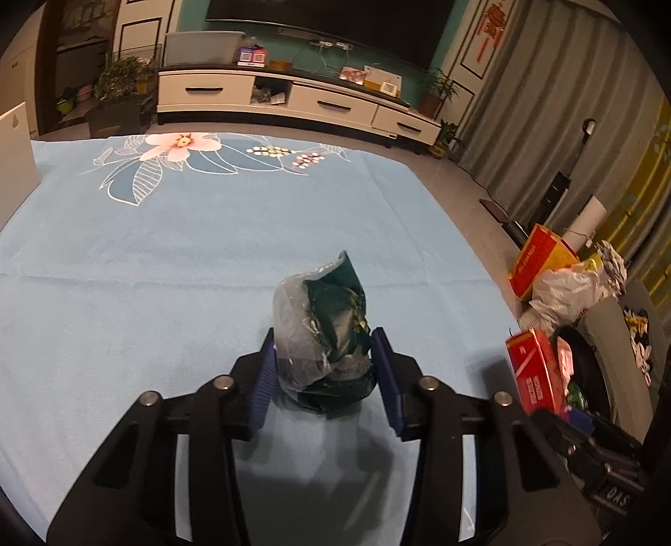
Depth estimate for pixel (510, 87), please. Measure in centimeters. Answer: 141.1
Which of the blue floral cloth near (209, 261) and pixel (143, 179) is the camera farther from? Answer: pixel (143, 179)
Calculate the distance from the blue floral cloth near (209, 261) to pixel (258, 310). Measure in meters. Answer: 0.051
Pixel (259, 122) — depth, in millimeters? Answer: 1439
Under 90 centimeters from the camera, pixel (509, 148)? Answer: Nope
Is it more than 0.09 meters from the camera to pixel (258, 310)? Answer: Yep
